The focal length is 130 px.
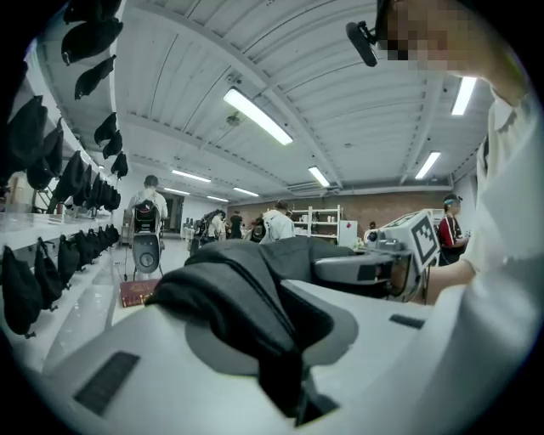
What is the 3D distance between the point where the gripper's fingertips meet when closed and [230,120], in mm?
1986

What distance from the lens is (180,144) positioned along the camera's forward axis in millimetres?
2417

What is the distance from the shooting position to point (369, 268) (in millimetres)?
125

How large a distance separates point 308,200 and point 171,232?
19.006 feet

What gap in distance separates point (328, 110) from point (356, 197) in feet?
10.73

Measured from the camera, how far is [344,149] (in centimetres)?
236.2

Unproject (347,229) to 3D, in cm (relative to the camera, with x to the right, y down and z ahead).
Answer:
(229.8, 37.0, 355.7)

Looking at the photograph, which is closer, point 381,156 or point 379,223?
point 381,156

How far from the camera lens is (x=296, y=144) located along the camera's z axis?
97.00 inches

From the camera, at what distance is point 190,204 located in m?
4.54

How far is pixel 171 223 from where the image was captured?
4612 millimetres

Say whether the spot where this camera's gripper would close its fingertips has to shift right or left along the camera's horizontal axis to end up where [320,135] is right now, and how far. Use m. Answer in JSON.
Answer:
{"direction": "right", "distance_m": 0.909}

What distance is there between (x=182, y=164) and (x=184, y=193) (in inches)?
62.40

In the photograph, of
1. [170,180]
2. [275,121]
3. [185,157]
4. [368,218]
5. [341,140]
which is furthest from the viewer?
[170,180]

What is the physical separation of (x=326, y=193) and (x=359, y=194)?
3.789 feet

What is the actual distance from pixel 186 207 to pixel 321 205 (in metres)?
5.12

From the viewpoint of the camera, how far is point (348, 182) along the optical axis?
388.9 cm

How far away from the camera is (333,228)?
401.7 cm

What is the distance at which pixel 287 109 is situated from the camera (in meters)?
1.39

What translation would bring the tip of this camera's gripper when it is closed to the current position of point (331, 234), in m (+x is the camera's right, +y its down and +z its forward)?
(1.971, 0.486, 3.846)

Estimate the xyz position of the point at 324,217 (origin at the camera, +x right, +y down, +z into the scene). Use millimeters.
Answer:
(1823, 9, 4242)

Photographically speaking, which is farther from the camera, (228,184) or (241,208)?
(241,208)

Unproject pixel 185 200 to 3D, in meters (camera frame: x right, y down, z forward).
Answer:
(-3.379, -0.696, 4.492)

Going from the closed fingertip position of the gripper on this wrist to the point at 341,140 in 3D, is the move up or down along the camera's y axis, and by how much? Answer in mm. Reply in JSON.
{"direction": "up", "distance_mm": 1576}

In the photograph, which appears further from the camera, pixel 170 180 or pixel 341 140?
pixel 170 180

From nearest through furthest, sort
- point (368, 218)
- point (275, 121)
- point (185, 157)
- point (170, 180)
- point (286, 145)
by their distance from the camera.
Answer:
point (275, 121) → point (286, 145) → point (185, 157) → point (368, 218) → point (170, 180)

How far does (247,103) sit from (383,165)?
11.345 ft
